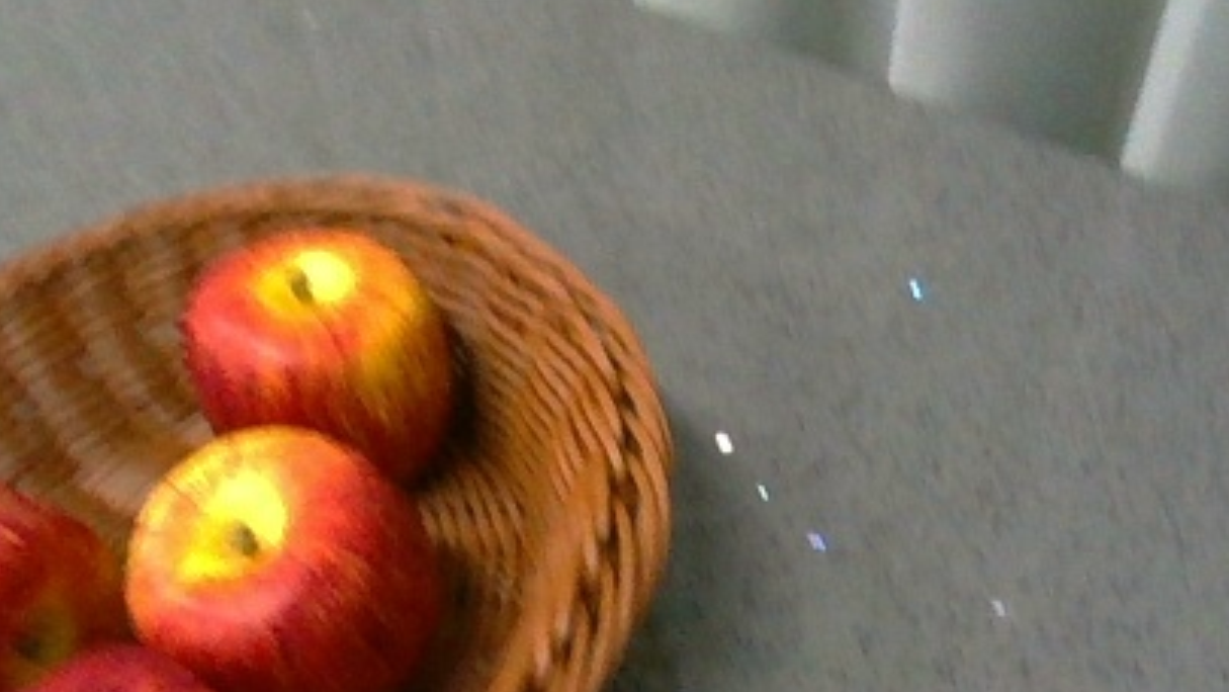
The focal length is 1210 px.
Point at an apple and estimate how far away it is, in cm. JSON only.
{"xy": [286, 575], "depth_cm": 25.8}
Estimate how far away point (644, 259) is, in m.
0.435
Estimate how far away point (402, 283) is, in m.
0.318
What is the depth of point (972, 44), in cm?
45.9
